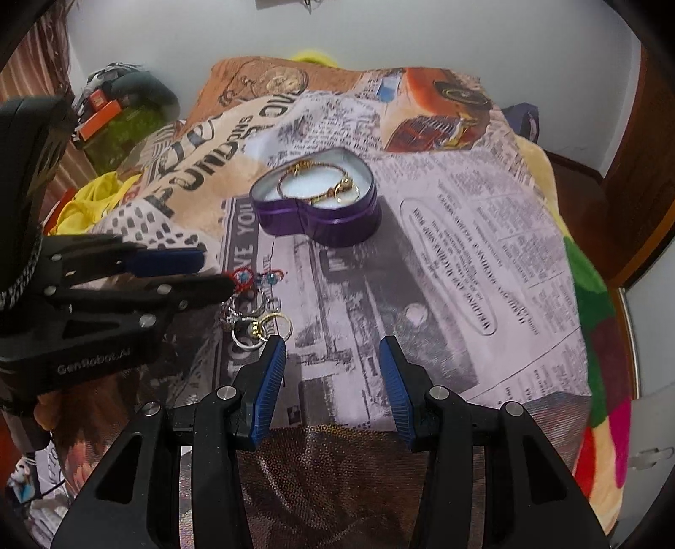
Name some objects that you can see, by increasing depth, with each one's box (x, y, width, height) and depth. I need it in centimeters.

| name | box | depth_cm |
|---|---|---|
| silver ring | [266, 297, 16, 16] | 16.2 |
| purple heart-shaped box | [250, 148, 131, 99] | 17.1 |
| gold bracelet | [277, 160, 83, 45] | 19.7 |
| yellow cloth | [292, 50, 46, 18] | 97.4 |

